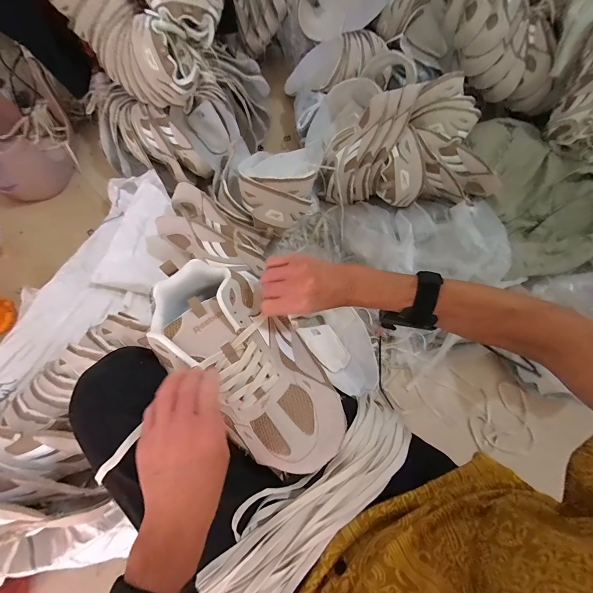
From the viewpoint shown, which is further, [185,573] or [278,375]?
[278,375]

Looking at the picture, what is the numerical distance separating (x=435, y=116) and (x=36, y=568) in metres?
1.16

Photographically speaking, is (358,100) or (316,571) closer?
(316,571)

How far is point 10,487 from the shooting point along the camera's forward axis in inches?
16.01

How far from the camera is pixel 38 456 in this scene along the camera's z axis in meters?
0.43

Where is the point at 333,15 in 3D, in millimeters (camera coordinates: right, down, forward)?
(98, -751, 794)

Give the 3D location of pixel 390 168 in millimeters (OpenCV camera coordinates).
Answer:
(205, -279, 646)

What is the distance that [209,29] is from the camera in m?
0.63

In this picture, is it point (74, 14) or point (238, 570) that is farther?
point (74, 14)

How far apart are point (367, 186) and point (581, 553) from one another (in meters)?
0.67

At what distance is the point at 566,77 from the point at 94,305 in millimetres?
1216

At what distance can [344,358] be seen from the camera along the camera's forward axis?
63.0 cm

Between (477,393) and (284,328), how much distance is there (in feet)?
1.93

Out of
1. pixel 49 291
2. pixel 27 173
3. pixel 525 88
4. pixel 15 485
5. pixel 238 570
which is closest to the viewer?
pixel 238 570

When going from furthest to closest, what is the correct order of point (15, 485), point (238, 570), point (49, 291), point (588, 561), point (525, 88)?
point (525, 88), point (49, 291), point (15, 485), point (238, 570), point (588, 561)

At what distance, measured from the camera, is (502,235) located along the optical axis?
64.5 cm

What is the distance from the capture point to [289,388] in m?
0.32

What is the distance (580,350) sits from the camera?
25.2 cm

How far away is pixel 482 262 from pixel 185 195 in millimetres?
663

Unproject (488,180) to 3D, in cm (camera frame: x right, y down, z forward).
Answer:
(43.2, -26.1, 66.9)

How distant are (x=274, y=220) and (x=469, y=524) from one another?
577mm

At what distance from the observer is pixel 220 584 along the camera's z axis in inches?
10.95

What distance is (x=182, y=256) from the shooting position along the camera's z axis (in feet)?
2.30
